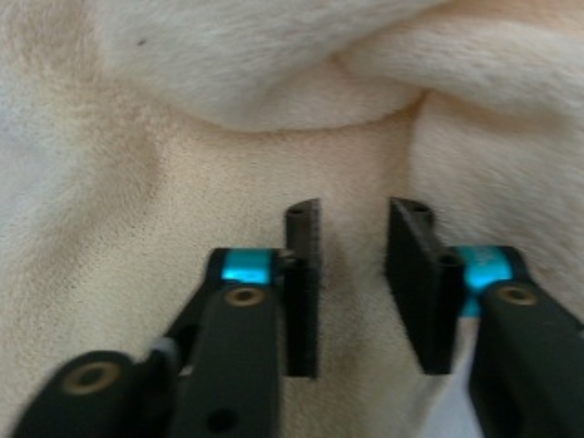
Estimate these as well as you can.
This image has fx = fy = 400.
Question: How far from the camera would you say the point at [77, 283] is? Report lengths in centimeters. Just the number.
Answer: 13.3

Question: From where this photo was taken, how far away is the point at [22, 57]? Report lengths in centimeters. Just the number.
Answer: 13.3

Question: Report the depth value at the point at [174, 362]. Report lengths in centimeters. Just the number.
Answer: 6.5

Question: From the camera's point of view, how much farther is the point at [128, 114] than the point at [433, 345]? Report lengths in centimeters. Just the number.
Answer: 6.3

Question: How far are the point at [22, 57] and the point at [238, 298] from each other? Report lengths in centimeters. Just the number.
Answer: 11.9

